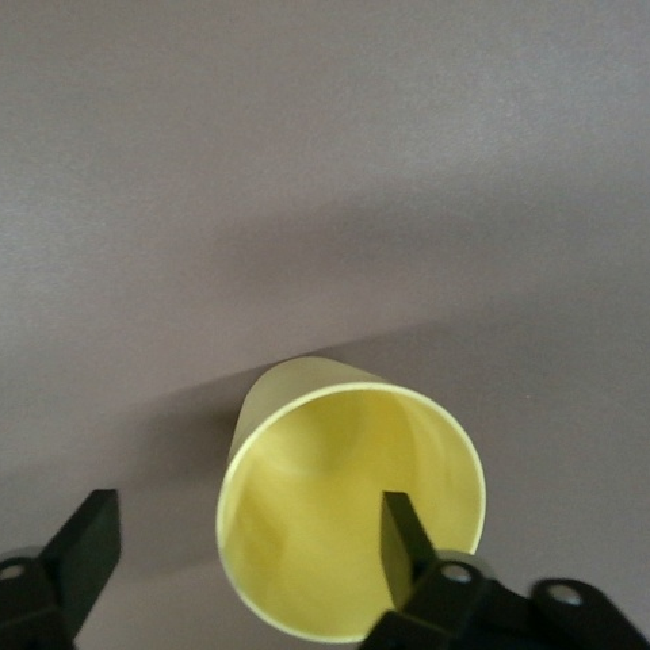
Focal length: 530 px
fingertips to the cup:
right by 3.0 cm; up by 1.3 cm; forward by 5.8 cm
